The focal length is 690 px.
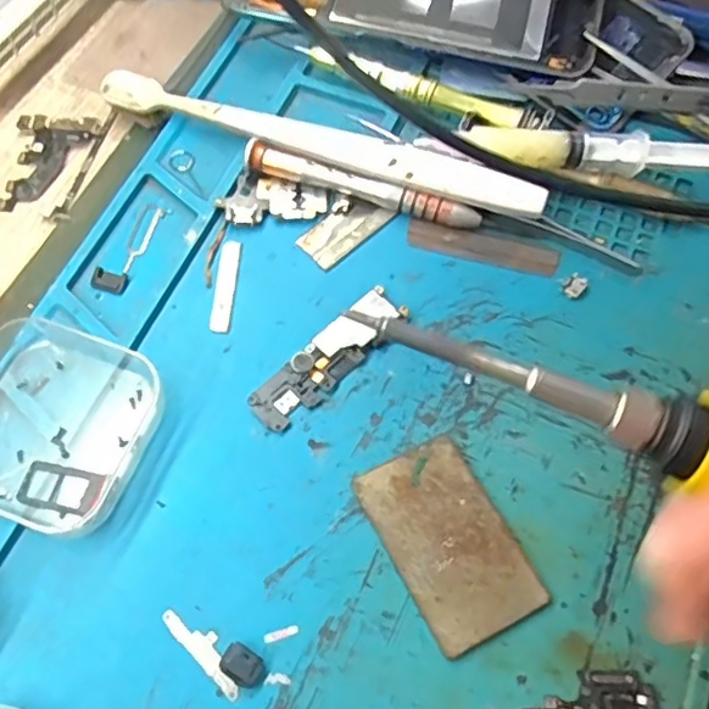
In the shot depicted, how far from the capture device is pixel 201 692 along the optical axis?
0.20m

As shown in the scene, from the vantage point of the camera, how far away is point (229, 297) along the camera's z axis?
0.835ft

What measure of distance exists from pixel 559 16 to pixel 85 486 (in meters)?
0.27

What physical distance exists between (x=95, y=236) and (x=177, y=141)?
0.05m

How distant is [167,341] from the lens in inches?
9.66

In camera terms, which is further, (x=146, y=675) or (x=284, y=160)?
(x=284, y=160)

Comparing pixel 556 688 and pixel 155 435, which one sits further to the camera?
pixel 155 435

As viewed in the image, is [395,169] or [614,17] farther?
[614,17]

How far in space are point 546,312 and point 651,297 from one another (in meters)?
0.04

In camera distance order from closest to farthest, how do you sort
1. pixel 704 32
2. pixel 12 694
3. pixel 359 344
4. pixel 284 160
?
pixel 12 694 < pixel 359 344 < pixel 284 160 < pixel 704 32

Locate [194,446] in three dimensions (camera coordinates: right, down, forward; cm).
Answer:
(-5.3, 3.1, 22.6)

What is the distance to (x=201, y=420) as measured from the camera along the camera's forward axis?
0.756 ft

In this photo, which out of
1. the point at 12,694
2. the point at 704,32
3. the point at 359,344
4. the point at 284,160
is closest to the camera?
the point at 12,694

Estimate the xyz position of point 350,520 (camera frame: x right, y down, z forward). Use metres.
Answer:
(-0.001, 0.053, 0.219)

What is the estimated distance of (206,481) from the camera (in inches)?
8.70

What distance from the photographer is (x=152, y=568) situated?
21.0cm

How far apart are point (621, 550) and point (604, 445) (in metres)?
0.03

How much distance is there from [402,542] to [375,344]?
70mm

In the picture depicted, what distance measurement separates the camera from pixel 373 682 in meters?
0.20

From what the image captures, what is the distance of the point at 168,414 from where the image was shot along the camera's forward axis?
0.23m

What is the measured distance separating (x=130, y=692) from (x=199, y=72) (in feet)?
0.81

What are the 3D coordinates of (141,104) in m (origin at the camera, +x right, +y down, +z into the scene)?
(-0.087, -0.103, 0.281)

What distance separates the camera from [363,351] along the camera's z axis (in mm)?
244
